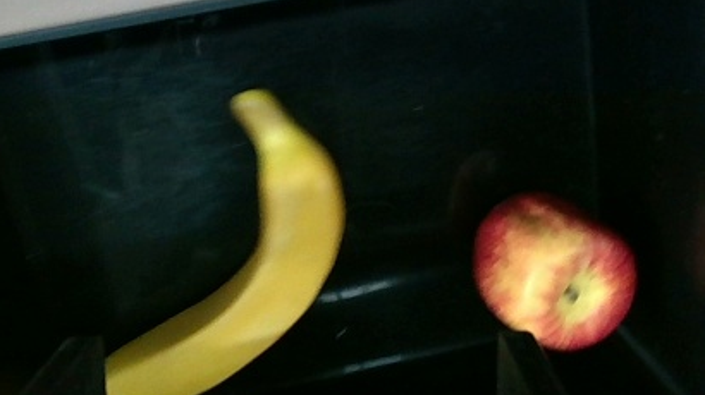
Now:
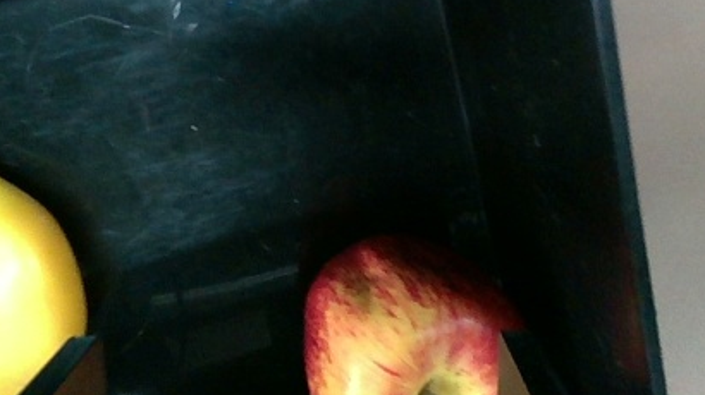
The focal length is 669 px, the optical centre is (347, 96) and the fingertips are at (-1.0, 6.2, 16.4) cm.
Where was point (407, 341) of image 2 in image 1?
[566, 253]
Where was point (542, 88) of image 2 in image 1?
[671, 104]
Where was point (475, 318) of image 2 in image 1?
[607, 243]
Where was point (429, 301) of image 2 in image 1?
[578, 230]
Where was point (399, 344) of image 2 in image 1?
[561, 254]
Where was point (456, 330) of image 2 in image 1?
[595, 249]
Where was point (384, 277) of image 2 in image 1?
[544, 215]
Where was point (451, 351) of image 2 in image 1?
[591, 262]
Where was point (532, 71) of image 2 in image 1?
[665, 93]
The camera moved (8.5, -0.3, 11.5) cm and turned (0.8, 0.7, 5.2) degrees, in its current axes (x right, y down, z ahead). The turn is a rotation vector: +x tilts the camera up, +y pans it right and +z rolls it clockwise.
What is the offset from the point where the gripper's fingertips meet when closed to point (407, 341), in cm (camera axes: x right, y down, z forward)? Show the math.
Same point in image 1: (566, 253)
Lens distortion: small
Corrected for the turn = (566, 253) rotated by (-0.8, -0.7, -5.2) degrees = (571, 242)
Parallax in x = 571 - 407 = 164 px
Pixels from centre = 571 - 347 = 224 px
Depth = (focal length * move right - pixels from centre * move ahead) / parallax = (669 * 8.5 - 224 * 11.5) / 164 = (5686.5 - 2576) / 164 = 3110.5 / 164 = 19.0 cm
Right of the camera = (x - centre x) * depth / focal length = (407 - 347) * 19.0 / 669 = 1.7 cm
Down from the camera = (y - centre y) * depth / focal length = (341 - 96) * 19.0 / 669 = 7.0 cm
From the fingertips = (right, down, depth) - fingertips = (1.7, 7.0, 19.0) - (-1.0, 6.2, 16.4) = (2.7, 0.8, 2.6) cm
Between the fingers? no
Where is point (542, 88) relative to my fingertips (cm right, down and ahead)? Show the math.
Same point in image 1: (671, 104)
Lens distortion: small
Corrected for the turn = (671, 104) rotated by (-0.8, -0.7, -5.2) degrees = (661, 84)
Parallax in x = 661 - 542 = 119 px
Pixels from centre = 661 - 347 = 314 px
Depth = (focal length * move right - pixels from centre * move ahead) / parallax = (669 * 8.5 - 314 * 11.5) / 119 = (5686.5 - 3611) / 119 = 2075.5 / 119 = 17.4 cm
Right of the camera = (x - centre x) * depth / focal length = (542 - 347) * 17.4 / 669 = 5.1 cm
Down from the camera = (y - centre y) * depth / focal length = (88 - 96) * 17.4 / 669 = -0.2 cm
From the fingertips = (right, down, depth) - fingertips = (5.1, -0.2, 17.4) - (-1.0, 6.2, 16.4) = (6.1, -6.4, 1.0) cm
Between the fingers? no
